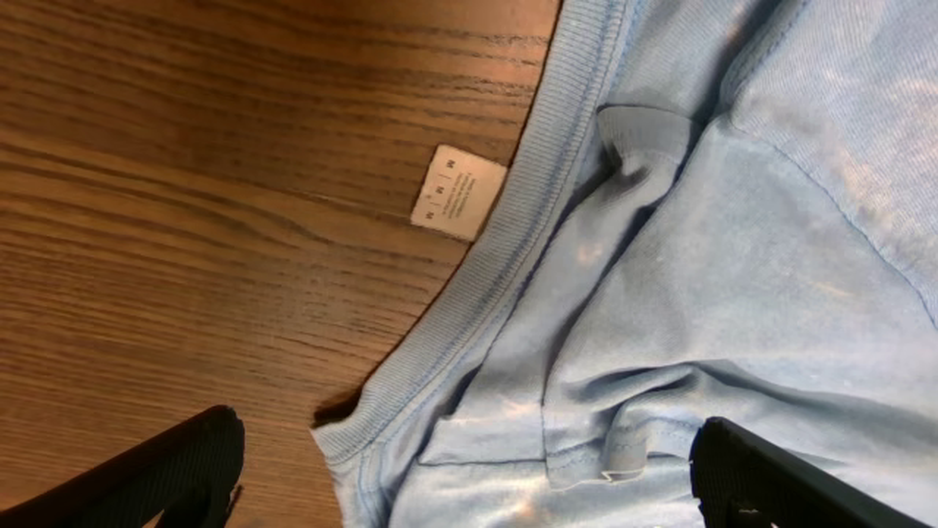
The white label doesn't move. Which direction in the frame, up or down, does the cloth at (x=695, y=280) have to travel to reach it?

Up.

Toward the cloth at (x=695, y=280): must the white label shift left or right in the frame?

Right.

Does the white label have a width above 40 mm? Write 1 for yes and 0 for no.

0

